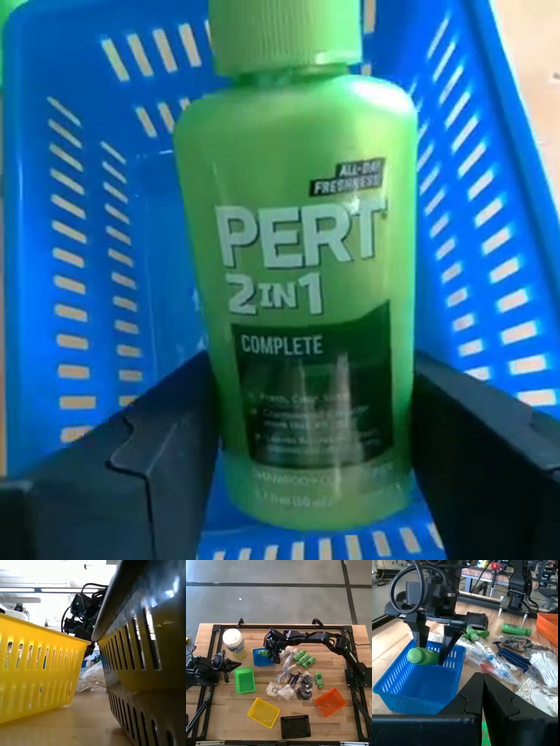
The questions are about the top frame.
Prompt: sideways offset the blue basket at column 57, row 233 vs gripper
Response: left: 6.2 cm

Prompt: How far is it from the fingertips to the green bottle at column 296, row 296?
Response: 3.6 cm

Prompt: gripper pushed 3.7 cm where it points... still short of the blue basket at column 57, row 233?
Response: nope

